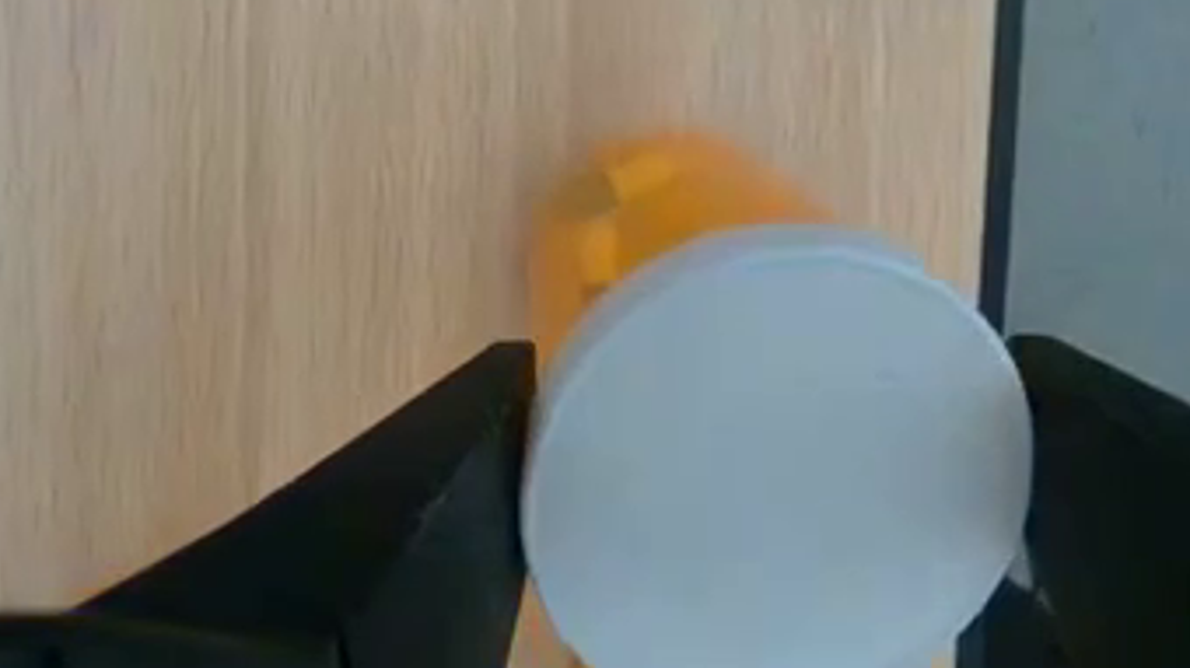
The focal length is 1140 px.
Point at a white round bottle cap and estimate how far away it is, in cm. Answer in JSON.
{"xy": [778, 463], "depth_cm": 9.5}
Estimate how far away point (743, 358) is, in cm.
9.2
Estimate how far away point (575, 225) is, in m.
0.152
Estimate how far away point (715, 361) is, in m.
0.092
